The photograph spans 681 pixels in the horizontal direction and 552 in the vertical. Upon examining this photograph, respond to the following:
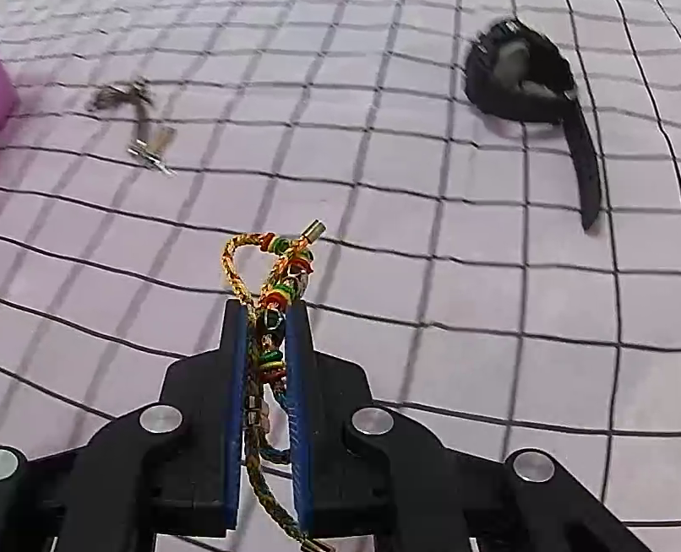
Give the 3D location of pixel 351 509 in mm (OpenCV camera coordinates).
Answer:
(2, 32, 67)

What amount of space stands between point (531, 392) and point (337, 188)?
5.79 inches

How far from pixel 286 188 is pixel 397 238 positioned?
7.0 cm

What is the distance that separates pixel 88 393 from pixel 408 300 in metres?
0.159

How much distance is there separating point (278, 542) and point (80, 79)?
37.3 centimetres

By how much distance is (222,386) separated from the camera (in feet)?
0.281

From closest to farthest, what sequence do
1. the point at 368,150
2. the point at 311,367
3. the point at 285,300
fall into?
the point at 311,367 → the point at 285,300 → the point at 368,150

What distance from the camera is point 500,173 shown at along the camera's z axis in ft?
0.891

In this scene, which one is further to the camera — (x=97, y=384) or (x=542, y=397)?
(x=97, y=384)

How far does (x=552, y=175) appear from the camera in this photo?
26.6 cm

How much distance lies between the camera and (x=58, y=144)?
324mm

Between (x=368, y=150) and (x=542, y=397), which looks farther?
(x=368, y=150)

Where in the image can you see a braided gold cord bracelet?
(273,279)

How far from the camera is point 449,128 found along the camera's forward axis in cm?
29.3

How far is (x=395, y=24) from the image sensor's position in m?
0.356

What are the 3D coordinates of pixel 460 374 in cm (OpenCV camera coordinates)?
(5.1, 4.2, 21.5)

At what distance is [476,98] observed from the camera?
28.4 centimetres

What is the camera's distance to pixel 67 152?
1.044 feet
